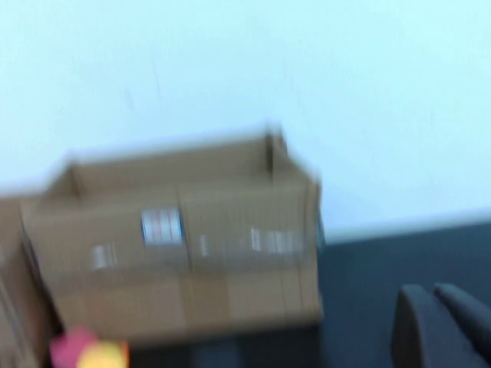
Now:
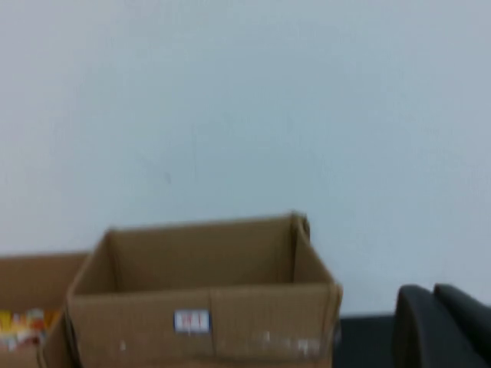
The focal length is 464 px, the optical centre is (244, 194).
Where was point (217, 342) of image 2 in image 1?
[192, 251]
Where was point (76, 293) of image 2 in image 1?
[34, 214]
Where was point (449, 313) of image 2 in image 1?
on the gripper
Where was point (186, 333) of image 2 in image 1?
[157, 244]
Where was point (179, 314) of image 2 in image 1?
[147, 223]
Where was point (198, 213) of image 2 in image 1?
[166, 137]
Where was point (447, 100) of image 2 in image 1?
out of view
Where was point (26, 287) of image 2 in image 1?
out of view
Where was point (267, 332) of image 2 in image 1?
[245, 235]
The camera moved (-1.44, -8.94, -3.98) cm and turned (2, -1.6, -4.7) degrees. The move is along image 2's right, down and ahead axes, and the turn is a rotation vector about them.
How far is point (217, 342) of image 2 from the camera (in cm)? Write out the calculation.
Match in image 1: (192, 251)
Lens distortion: small
Corrected for the turn = (192, 251) rotated by (-2, 1.6, 4.7) degrees = (200, 263)
Parallax in y = 263 - 342 = -79 px
Pixels from centre = 263 - 194 = 69 px
Depth = (focal length * move down - pixels from centre * move ahead) / parallax = (464 * (-8.94) - 69 * (-3.98)) / (-79) = (-4148.16 - (-274.62)) / (-79) = -3873.54 / (-79) = 49.0 cm
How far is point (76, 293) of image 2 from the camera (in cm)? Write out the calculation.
Match in image 1: (34, 214)
Lens distortion: small
Corrected for the turn = (34, 214) rotated by (-2, 1.6, 4.7) degrees = (48, 213)
Parallax in y = 213 - 293 = -80 px
Pixels from centre = 213 - 194 = 19 px
Depth = (focal length * move down - pixels from centre * move ahead) / parallax = (464 * (-8.94) - 19 * (-3.98)) / (-80) = (-4148.16 - (-75.62)) / (-80) = -4072.54 / (-80) = 50.9 cm
